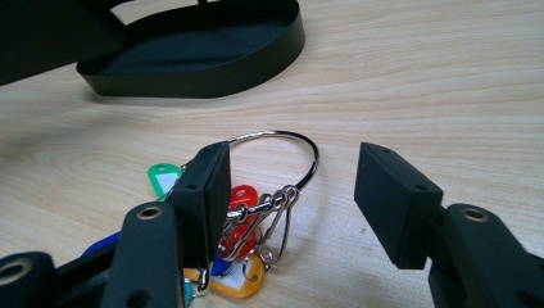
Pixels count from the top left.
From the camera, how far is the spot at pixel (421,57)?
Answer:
around 21.4 cm
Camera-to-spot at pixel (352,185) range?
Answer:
around 15.4 cm
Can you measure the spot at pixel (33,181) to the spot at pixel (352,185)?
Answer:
around 27.2 cm
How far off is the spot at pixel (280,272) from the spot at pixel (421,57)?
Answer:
around 19.1 cm
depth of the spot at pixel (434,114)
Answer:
around 17.2 cm
